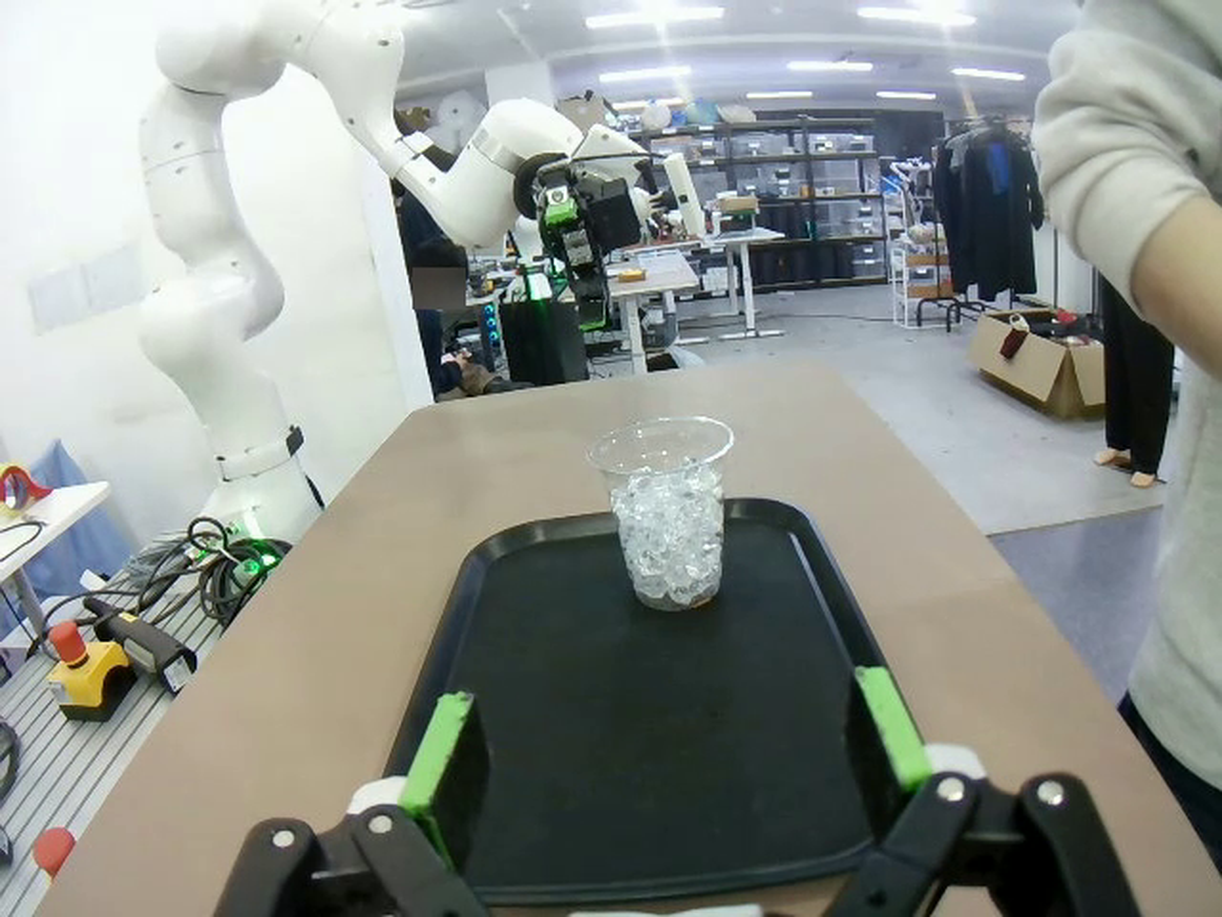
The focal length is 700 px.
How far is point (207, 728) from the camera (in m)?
0.376
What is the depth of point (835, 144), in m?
5.271
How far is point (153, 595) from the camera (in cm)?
77.0
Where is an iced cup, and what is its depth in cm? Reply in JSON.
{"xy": [665, 512], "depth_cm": 38.5}
